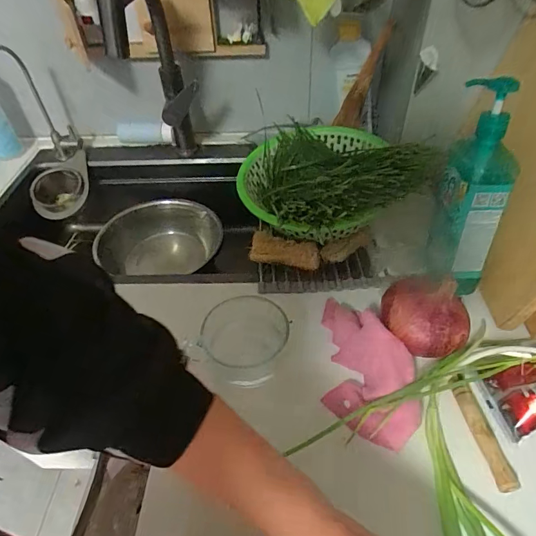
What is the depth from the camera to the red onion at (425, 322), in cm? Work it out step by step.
Opposite edges: (380, 316), (469, 316)
Physical span across the line of sight ≈ 11.5 cm
Apparent span = 469 - 380 = 89 px
Focal length ≈ 390 px
Distance = focal length * physical span / apparent span = 390 * 11.5 / 89 = 50.4 cm
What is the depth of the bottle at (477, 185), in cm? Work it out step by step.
Opposite edges: (513, 76), (456, 292)
Physical span across the line of sight ≈ 29.2 cm
Apparent span = sqrt((513 - 456)^2 + (292 - 76)^2) = 223 px
Distance = focal length * physical span / apparent span = 390 * 29.2 / 223 = 51.1 cm
